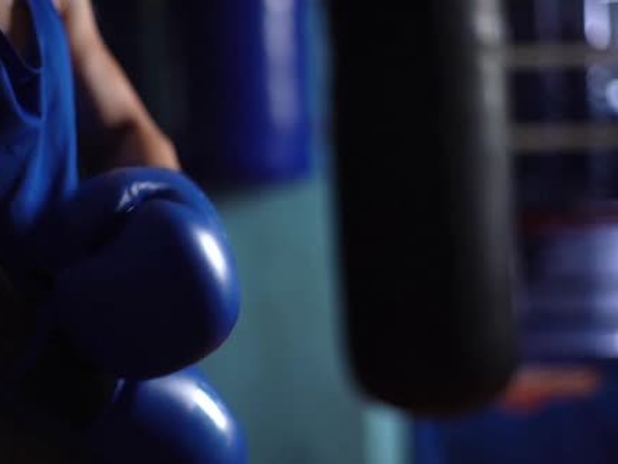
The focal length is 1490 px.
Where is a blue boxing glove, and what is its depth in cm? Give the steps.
Position in the image: (140, 271)
Opposite edges: (101, 176), (176, 369)
Span in the image = √((176 - 101)² + (369 - 176)²) = 207 px
True span ≈ 17.0 cm
Distance = focal length · true span / span in the image = 1490 · 17.0 / 207 = 122.4 cm
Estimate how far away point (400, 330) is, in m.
1.570
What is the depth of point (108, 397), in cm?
124.9
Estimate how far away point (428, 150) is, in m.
1.584
